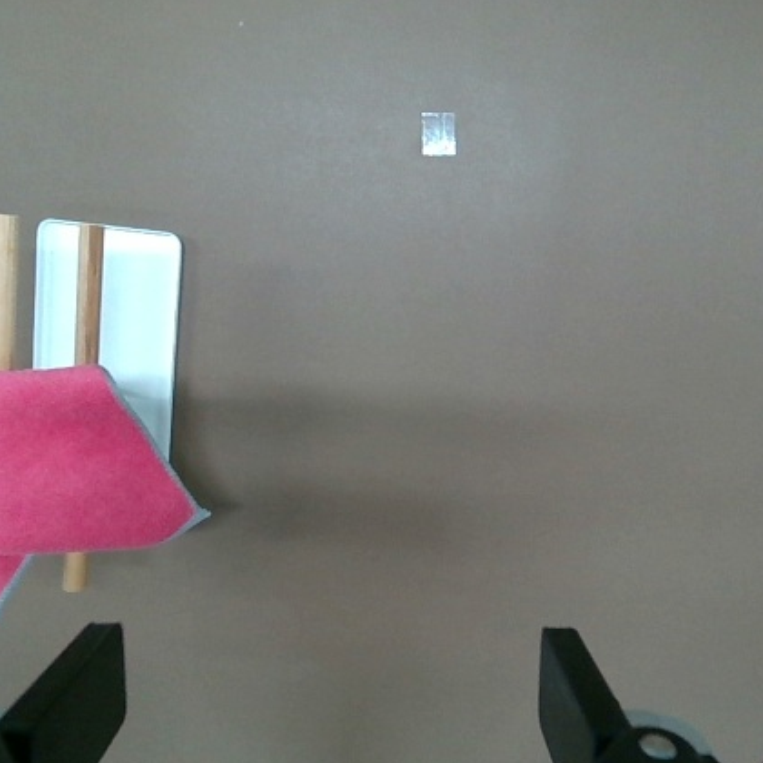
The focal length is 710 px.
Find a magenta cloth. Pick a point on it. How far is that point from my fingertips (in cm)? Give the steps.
Where the fingertips would meet: at (335, 641), depth ~ 16.4 cm
Magenta cloth: at (57, 475), depth ~ 43.0 cm
Forward = object depth - fingertip depth = 43.0 - 16.4 = 26.6 cm
Right of the fingertips ~ -18.8 cm
Down from the fingertips ~ -0.1 cm
Straight-line distance = sqrt(forward**2 + right**2 + down**2) = sqrt(26.6**2 + (-18.8)**2 + (-0.1)**2) = 32.6 cm
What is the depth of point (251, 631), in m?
0.58
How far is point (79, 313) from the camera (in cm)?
43.8
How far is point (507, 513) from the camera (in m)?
0.57
